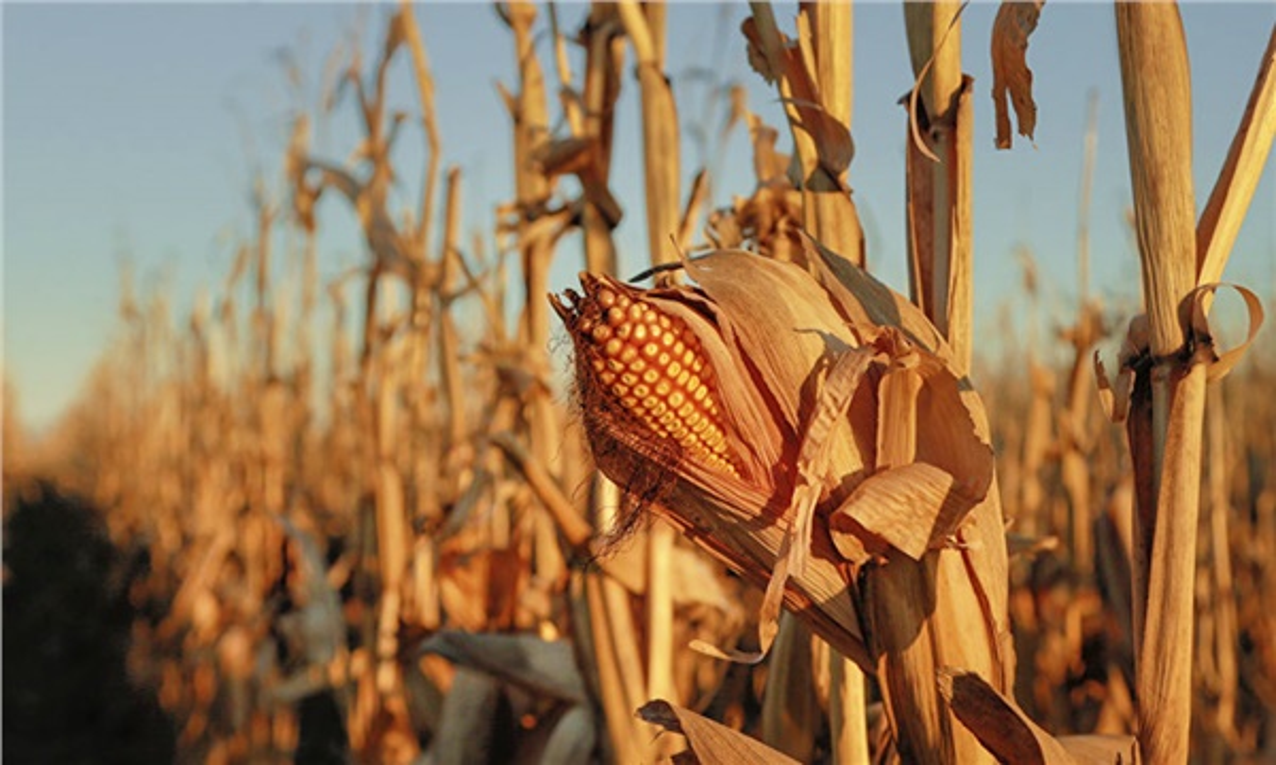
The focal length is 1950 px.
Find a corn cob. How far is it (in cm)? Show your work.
Pixel: (647, 366)
Opposite edges: (571, 290), (736, 474)
Apparent span = √((736 − 571)² + (474 − 290)²) = 247 px
Real span ≈ 9.5 cm
Depth = focal length × real span ÷ apparent span = 1950 × 9.5 ÷ 247 = 75.0 cm
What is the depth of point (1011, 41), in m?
0.771
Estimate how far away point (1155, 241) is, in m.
0.753
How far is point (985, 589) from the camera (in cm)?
77.6
